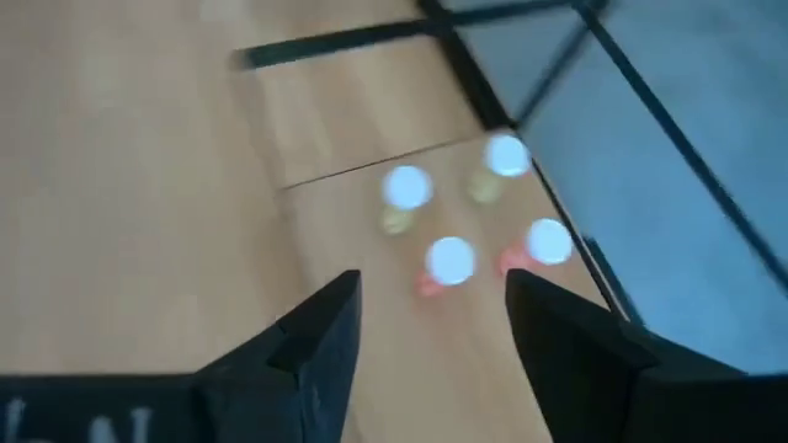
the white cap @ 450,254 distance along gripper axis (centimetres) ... 10.2
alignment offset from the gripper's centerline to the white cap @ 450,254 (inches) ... 0.8 right, then 1.5 down
